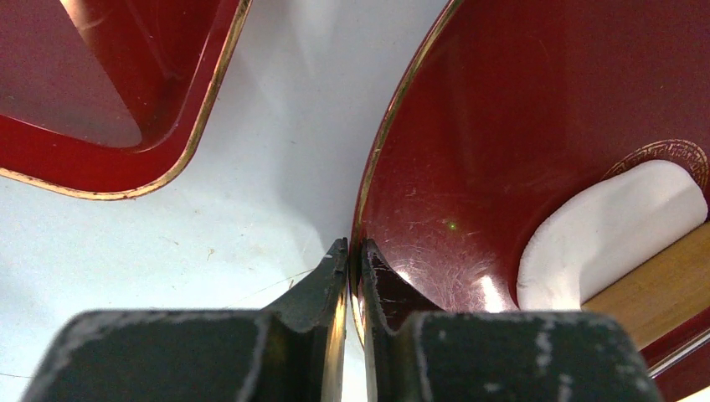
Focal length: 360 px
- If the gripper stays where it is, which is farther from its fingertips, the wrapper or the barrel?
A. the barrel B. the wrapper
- A. the barrel
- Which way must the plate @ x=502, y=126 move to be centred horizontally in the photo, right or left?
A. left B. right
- A. left
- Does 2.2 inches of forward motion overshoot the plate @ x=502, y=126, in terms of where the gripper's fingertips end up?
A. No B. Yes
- B. Yes
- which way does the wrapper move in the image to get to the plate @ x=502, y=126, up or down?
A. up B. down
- A. up
